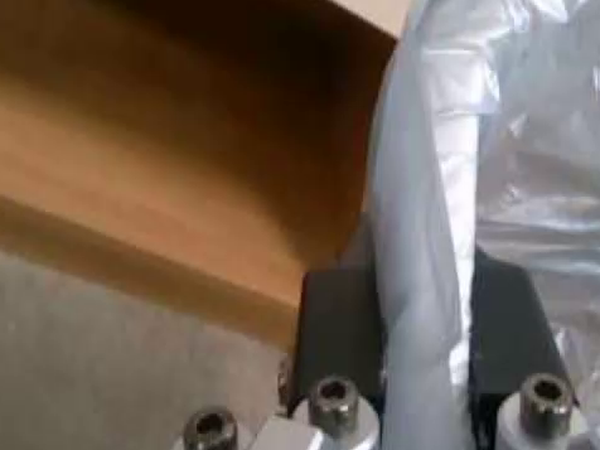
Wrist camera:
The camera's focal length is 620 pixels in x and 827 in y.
How far away from the viewer does pixel (x=574, y=40) sit? Use inches.
=> 5.9
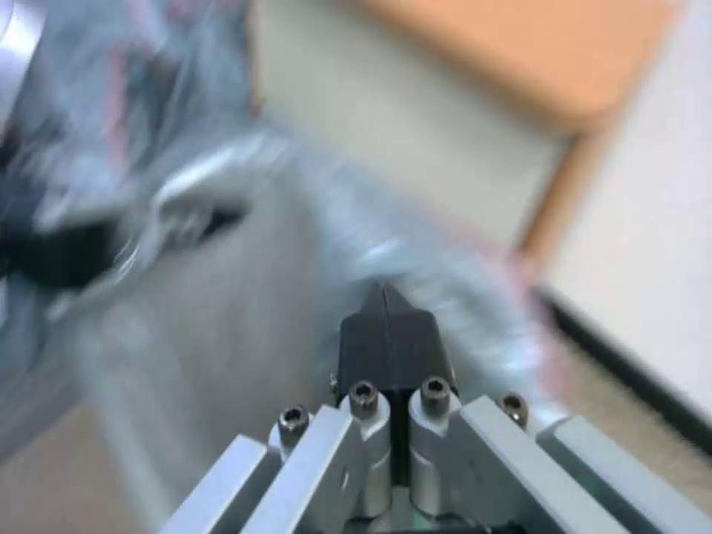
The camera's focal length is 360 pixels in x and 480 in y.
How far away from the viewer does pixel (x=35, y=363) sit? Use inches.
=> 21.1
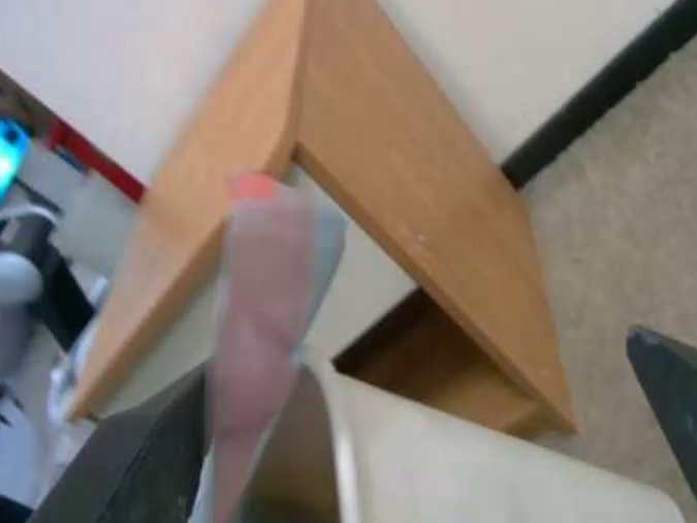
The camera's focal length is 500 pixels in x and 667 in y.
How far away from the viewer does pixel (x=671, y=103) sit? Use inches.
=> 27.9
